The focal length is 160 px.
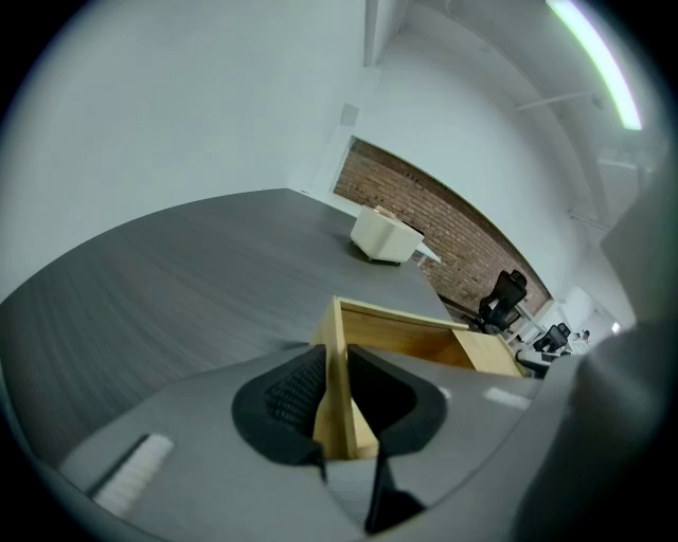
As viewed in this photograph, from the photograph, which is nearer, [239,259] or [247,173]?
[239,259]

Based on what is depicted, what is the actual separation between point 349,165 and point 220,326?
1838 mm

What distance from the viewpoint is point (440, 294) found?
2.11 meters

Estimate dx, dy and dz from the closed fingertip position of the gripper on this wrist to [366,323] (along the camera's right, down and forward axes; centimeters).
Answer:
(2.1, -0.2, 3.4)

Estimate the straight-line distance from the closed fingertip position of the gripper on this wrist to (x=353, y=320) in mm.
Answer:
33

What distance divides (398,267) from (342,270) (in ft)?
0.85

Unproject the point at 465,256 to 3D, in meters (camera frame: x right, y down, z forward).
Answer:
(1.762, -0.167, 1.802)

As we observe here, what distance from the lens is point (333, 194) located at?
4.776ft

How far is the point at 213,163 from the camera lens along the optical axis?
12.40 inches

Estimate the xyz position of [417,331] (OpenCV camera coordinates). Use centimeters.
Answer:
(8.9, 6.7, 15.3)

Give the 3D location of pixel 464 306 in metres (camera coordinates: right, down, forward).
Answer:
(2.105, 0.609, 2.145)

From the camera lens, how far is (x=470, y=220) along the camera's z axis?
5.203 feet

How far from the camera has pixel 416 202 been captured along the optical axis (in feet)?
5.33

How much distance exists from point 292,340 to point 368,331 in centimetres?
9.1

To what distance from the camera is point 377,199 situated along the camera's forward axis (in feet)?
5.49

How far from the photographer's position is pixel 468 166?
123.5 centimetres

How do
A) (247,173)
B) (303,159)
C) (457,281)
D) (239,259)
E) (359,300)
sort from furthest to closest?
(457,281) > (303,159) > (247,173) > (359,300) > (239,259)

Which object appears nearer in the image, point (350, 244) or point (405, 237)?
point (405, 237)

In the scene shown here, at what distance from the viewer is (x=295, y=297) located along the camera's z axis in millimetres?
234

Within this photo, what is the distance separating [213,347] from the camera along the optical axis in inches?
5.05

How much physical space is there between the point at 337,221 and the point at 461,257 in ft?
6.68

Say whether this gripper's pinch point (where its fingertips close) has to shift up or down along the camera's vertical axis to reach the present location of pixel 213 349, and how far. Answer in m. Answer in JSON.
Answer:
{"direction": "down", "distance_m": 0.027}

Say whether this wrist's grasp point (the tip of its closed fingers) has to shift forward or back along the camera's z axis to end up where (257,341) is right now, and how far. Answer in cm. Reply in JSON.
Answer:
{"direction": "forward", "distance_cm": 4.8}

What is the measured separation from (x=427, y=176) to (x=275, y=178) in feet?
5.32

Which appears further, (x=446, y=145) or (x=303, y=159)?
(x=446, y=145)

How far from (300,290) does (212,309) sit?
129 mm

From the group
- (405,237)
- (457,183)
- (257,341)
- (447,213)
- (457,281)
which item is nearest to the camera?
(257,341)
